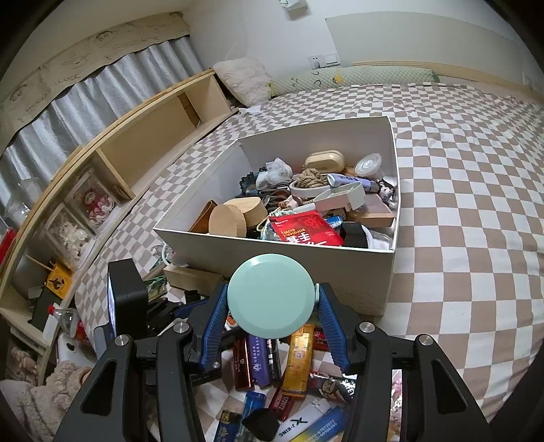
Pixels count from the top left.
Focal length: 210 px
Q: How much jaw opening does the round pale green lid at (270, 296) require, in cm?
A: My estimate is 4.8 cm.
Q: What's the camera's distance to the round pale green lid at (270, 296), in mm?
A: Around 109 mm.
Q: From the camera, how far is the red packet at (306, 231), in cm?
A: 21.6 cm from the camera.
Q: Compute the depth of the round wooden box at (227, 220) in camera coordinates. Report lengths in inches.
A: It's about 10.5 in away.
